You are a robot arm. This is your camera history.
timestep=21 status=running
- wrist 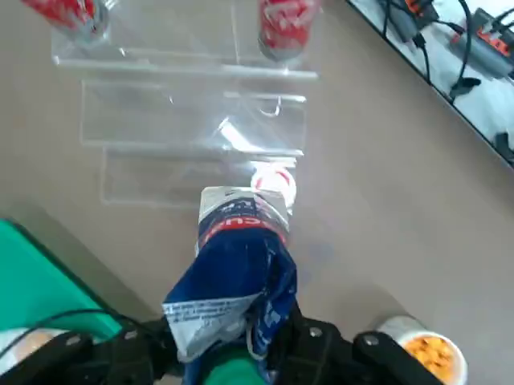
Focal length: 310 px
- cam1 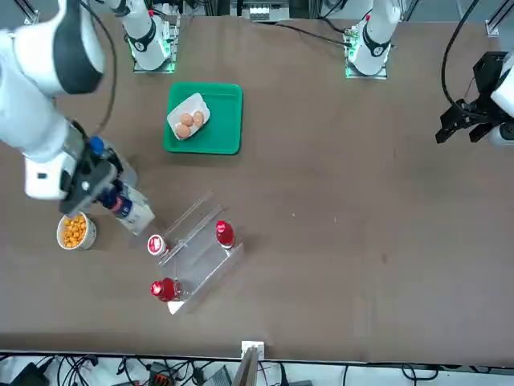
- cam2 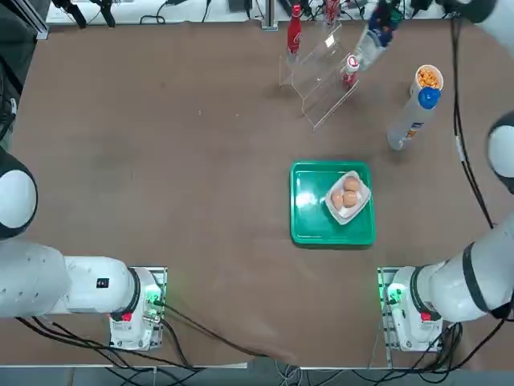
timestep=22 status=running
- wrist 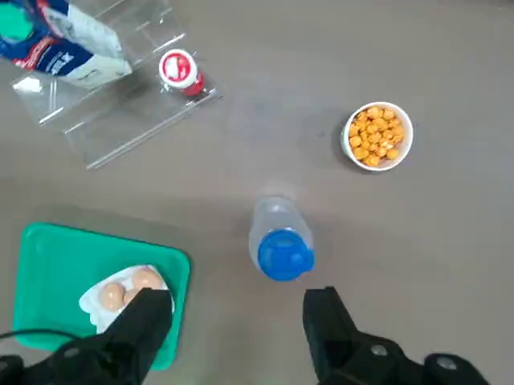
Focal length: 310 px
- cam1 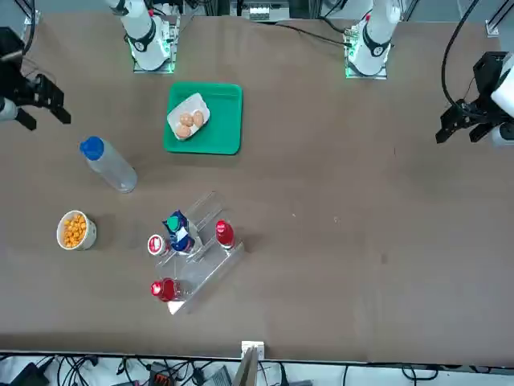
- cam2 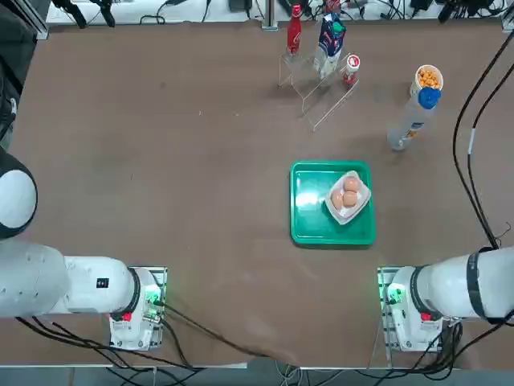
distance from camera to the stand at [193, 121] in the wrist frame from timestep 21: 483mm
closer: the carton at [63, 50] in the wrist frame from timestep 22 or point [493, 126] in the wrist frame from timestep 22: the carton at [63, 50] in the wrist frame from timestep 22
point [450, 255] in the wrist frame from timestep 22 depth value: 625mm
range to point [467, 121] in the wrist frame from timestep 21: 487mm
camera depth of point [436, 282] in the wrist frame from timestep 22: 634mm
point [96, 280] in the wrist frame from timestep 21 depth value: 499mm
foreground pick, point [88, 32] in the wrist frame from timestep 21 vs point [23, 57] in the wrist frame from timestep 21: point [88, 32] in the wrist frame from timestep 21
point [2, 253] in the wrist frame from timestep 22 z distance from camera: 633mm
